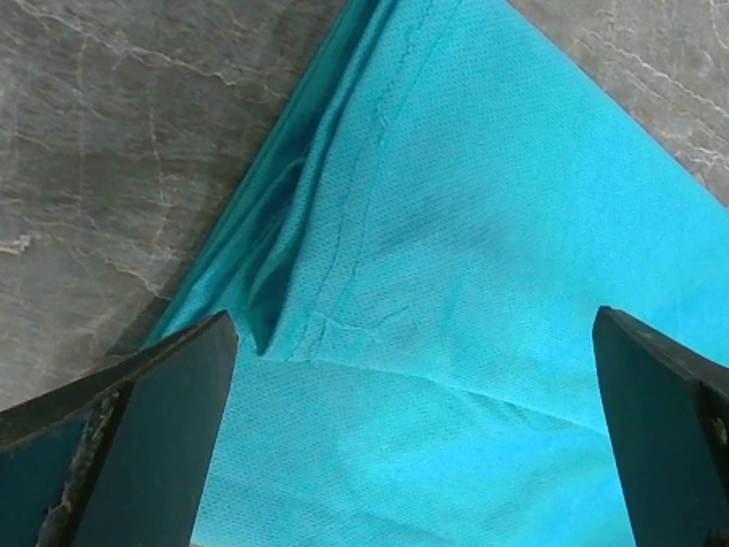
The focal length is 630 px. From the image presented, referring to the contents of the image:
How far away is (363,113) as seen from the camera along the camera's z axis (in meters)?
0.166

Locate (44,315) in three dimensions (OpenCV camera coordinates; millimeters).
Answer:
(-82, 11, 170)

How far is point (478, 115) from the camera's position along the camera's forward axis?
0.187 meters

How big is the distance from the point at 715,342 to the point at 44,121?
28.1 cm

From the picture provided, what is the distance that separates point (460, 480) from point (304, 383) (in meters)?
0.082

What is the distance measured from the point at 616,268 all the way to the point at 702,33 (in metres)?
0.101

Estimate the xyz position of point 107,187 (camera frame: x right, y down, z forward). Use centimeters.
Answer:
(-6.6, -2.2, 16.7)

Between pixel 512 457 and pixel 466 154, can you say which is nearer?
pixel 466 154

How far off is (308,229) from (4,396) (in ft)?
0.295

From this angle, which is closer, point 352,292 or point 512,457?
point 352,292

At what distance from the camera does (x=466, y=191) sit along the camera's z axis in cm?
19.3

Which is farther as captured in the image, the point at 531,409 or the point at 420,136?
the point at 531,409

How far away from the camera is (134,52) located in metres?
0.159

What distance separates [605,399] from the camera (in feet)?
0.453

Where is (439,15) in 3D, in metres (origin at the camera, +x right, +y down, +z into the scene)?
(0.020, -0.070, 0.167)

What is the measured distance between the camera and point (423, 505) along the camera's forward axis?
0.786 feet

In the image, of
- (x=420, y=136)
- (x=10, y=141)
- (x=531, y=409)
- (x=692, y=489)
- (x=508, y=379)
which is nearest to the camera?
(x=692, y=489)

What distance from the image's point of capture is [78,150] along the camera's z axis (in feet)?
0.528

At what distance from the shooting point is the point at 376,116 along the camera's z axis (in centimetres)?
16.8

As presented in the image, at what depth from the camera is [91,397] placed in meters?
0.097

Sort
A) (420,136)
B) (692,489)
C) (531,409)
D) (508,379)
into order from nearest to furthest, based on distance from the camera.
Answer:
(692,489) → (420,136) → (508,379) → (531,409)

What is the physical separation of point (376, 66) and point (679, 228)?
15.8 centimetres

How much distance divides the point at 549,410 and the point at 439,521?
0.060 metres
